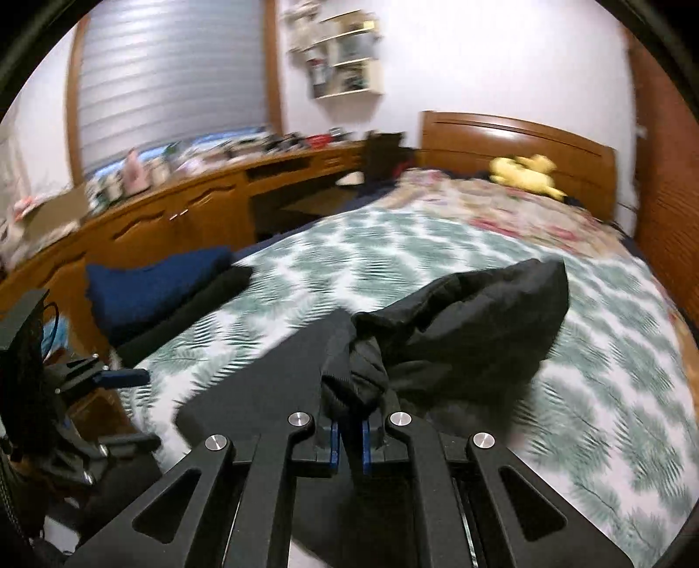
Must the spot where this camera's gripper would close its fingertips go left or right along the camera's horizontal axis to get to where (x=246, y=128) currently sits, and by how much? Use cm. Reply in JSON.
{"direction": "left", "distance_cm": 64.3}

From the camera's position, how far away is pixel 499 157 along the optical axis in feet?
4.327

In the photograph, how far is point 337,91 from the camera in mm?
1503

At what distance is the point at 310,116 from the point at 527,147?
1535mm

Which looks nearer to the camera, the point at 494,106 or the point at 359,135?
the point at 494,106

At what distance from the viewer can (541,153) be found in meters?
1.161

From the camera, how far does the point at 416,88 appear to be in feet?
4.462

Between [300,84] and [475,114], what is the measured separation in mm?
1238

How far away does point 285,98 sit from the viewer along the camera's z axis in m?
1.470

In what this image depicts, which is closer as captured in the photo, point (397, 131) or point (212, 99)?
point (212, 99)

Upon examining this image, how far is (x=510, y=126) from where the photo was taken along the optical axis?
1211 mm

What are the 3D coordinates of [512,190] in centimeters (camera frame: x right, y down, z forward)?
(92.5, -63.9, 125.4)

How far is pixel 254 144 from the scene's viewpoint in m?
1.459

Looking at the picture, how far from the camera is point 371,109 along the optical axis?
1.584m

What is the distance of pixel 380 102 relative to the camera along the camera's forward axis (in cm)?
152.9

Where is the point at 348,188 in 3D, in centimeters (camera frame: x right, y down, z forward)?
(0.1, -77.3, 172.9)

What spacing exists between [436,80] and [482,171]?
0.694 meters

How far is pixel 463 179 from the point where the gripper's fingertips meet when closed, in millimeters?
1718

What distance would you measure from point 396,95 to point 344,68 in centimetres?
43.0

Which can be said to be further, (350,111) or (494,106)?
(350,111)

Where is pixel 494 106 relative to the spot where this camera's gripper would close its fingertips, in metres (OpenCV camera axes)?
(0.907, -1.261, 1.068)

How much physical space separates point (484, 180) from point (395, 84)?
901mm

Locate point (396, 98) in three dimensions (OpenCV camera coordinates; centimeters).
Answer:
(32.6, -139.3, 146.8)

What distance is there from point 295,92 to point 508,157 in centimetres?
150.9
